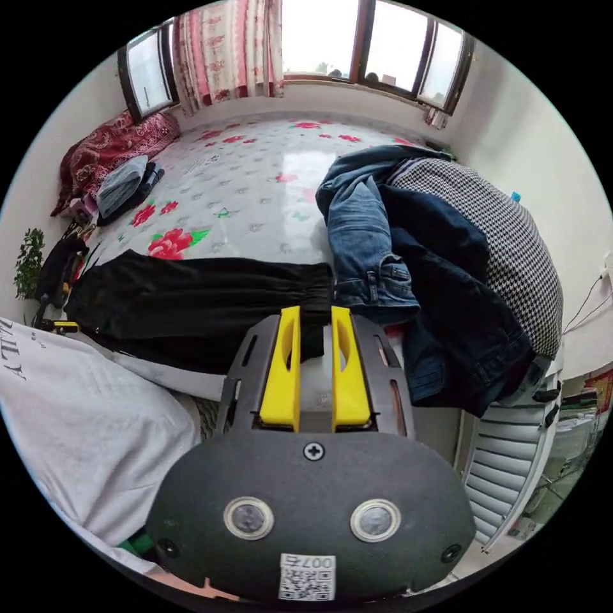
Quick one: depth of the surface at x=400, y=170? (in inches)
16.8 inches

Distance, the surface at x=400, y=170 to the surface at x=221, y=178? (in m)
0.723 meters

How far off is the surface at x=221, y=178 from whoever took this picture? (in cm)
61.0 centimeters

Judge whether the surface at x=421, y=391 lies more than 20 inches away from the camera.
No

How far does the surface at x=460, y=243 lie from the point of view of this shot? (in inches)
11.3 inches

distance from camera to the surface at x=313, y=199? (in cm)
55.4 centimeters

